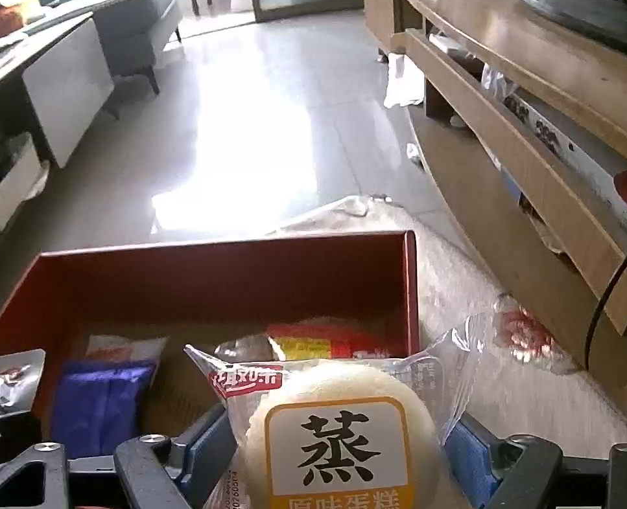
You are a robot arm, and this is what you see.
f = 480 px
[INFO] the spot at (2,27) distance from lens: 1421 millimeters
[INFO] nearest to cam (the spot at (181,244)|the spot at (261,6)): the spot at (181,244)
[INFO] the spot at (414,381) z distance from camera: 120 millimeters
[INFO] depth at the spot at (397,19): 1147 millimeters
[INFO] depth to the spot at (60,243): 1002 millimeters
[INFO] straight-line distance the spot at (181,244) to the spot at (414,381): 223 millimeters
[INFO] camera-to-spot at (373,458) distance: 101 millimeters
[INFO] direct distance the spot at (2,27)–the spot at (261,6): 1384 millimeters
